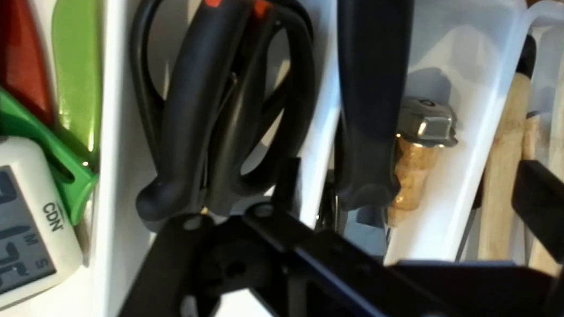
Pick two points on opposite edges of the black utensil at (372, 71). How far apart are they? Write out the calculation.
Actual size ≈ 2.9 cm
Edge pixels: (339, 70), (406, 73)
Size in pixels = √((406 − 339)² + (73 − 70)²) = 67 px
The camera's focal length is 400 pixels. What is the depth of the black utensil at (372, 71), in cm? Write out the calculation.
Distance from the camera = focal length × actual size / size in pixels = 400 × 2.9 / 67 = 17.3 cm
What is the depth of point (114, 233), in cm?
16.8
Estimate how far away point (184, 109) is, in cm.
15.4
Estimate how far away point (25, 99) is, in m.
0.17
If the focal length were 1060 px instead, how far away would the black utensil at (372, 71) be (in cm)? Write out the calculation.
Distance from the camera = focal length × actual size / size in pixels = 1060 × 2.9 / 67 = 45.9 cm
